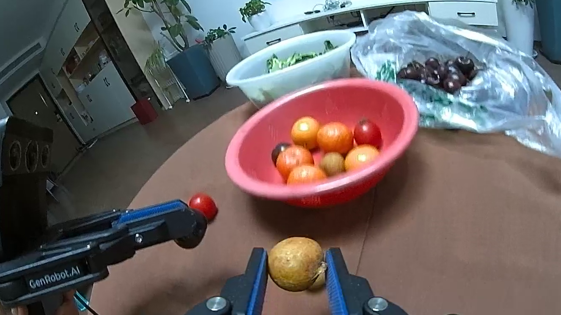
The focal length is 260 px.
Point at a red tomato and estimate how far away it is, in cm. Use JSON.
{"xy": [204, 200], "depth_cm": 27.8}
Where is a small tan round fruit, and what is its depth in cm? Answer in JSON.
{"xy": [295, 259], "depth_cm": 11.2}
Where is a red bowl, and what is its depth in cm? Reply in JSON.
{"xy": [347, 101], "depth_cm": 30.5}
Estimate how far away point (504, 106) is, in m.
0.20
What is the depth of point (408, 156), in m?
0.26
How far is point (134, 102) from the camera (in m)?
2.91
